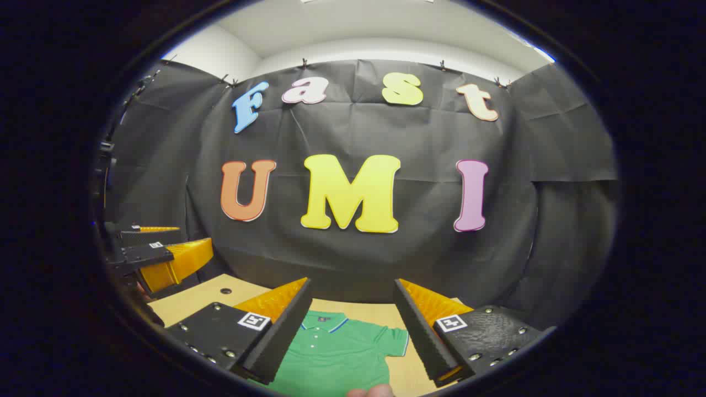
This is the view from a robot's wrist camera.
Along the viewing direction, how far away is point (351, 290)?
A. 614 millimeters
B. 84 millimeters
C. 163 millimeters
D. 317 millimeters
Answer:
A
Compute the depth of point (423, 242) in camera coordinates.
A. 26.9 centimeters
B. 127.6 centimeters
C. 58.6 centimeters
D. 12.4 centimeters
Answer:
C
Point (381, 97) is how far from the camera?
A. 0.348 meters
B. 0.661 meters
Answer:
B
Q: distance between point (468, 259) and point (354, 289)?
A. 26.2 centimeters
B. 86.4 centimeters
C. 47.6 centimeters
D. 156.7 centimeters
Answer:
C
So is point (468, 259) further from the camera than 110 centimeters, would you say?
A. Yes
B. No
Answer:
B
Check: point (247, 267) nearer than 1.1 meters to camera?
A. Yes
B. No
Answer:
A
